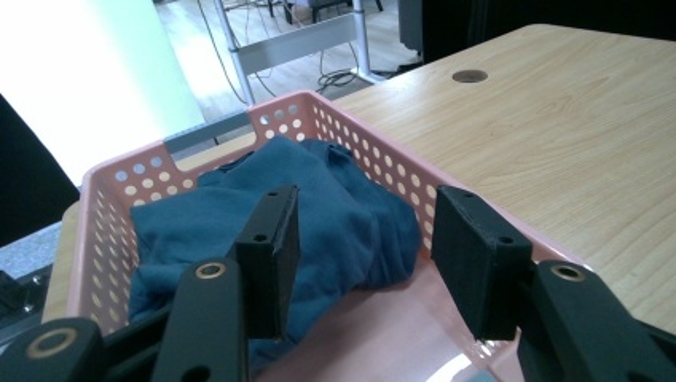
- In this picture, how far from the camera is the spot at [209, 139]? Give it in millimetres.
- about 320mm
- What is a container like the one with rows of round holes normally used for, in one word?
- Storage
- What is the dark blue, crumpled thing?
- A piece of cloth
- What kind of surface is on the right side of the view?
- A light wooden tabletop
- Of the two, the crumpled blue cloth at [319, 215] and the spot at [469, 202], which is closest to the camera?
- the spot at [469, 202]
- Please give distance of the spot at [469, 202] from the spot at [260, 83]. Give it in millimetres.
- about 2434mm
